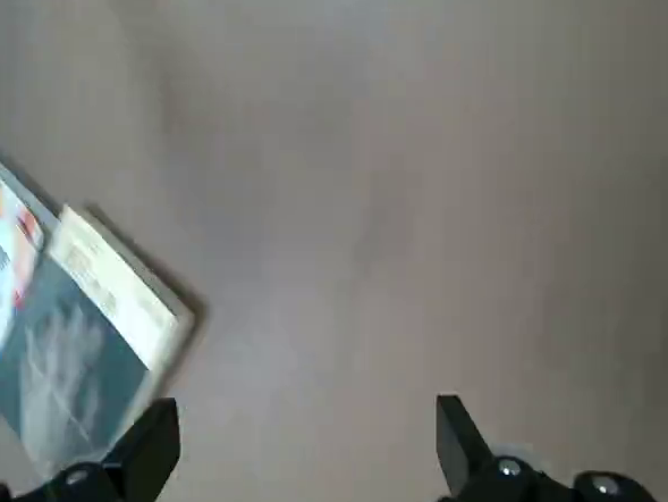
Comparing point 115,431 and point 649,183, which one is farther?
point 115,431

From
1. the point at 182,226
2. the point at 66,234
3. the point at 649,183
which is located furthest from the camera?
the point at 66,234

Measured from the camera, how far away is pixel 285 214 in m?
0.307

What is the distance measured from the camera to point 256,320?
0.315m

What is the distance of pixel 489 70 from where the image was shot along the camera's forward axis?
0.831 feet

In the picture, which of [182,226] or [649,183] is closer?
[649,183]

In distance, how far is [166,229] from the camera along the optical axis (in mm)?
351

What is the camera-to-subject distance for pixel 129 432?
0.394ft

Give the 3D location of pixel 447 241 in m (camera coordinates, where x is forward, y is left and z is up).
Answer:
(0.262, -0.068, 0.006)

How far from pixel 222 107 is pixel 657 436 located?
0.336 meters

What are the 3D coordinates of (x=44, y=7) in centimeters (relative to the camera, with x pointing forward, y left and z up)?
(41.9, 28.0, 23.6)

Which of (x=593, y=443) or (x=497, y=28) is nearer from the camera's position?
(x=593, y=443)

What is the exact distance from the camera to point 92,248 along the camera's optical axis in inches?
14.27

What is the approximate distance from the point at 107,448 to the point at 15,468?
0.483 feet

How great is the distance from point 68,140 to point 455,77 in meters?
0.347

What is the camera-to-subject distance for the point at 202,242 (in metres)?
0.336

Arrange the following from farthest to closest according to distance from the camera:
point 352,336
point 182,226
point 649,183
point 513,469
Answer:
point 182,226
point 352,336
point 649,183
point 513,469

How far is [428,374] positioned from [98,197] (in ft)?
1.031

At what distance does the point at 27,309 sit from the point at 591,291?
0.453 m

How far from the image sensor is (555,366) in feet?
0.778

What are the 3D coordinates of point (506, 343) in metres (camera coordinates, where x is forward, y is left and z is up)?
(0.247, -0.097, -0.052)

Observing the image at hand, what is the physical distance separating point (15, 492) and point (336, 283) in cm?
39.1

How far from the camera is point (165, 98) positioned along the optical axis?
35.4 centimetres
